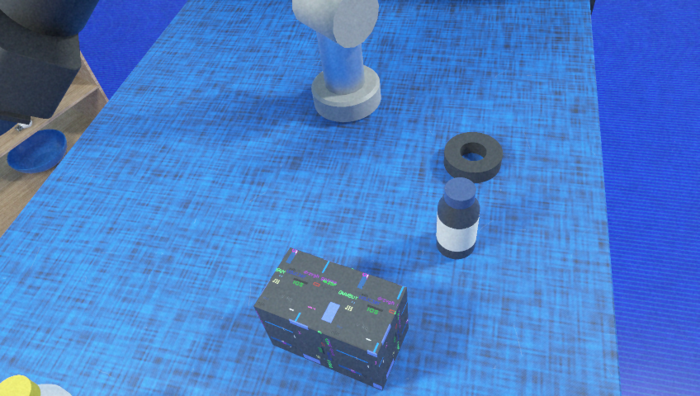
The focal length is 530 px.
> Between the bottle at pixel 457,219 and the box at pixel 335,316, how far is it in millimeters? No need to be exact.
158 millimeters
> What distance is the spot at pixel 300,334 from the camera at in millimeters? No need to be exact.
466 millimeters
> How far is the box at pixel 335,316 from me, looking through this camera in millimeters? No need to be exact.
448 millimeters
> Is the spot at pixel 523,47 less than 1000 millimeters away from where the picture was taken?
yes
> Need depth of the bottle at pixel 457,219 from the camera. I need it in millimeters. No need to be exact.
517 millimeters
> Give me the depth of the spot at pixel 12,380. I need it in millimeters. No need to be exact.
392 millimeters
